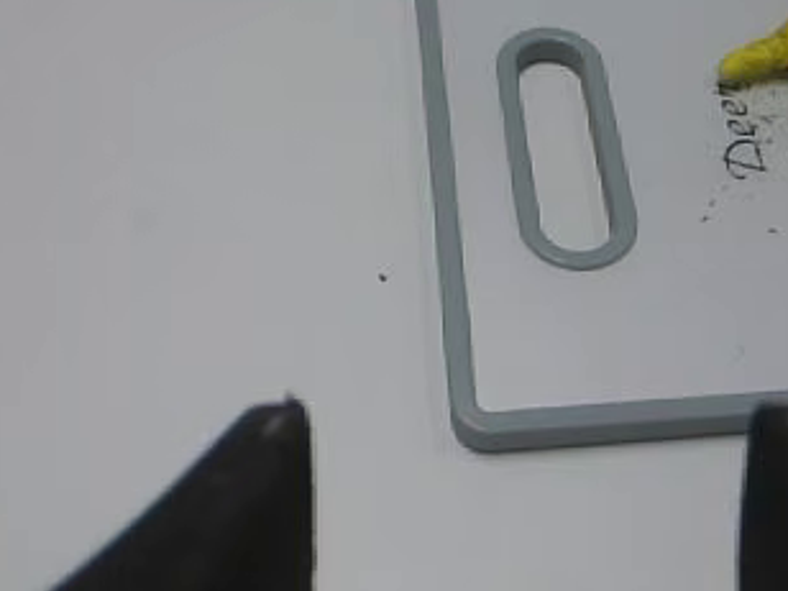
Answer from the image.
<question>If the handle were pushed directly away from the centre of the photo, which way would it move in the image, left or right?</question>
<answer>right</answer>
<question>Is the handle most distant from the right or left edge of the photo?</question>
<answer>left</answer>
